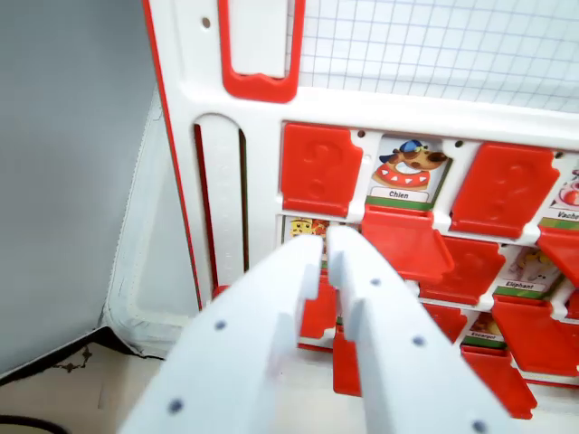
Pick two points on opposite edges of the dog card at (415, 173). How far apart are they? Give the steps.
Actual size ~ 2.5 cm
Edge pixels: (375, 168), (443, 177)
Size in pixels = sqrt((443 - 375)**2 + (177 - 168)**2) = 69 px
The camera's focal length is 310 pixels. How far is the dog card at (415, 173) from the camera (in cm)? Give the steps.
Depth = focal length * actual size / size in pixels = 310 * 2.5 / 69 = 11.2 cm
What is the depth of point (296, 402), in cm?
19.0
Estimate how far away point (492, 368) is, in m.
0.157
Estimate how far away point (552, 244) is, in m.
0.114
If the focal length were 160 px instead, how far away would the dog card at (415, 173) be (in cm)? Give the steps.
Depth = focal length * actual size / size in pixels = 160 * 2.5 / 69 = 5.8 cm
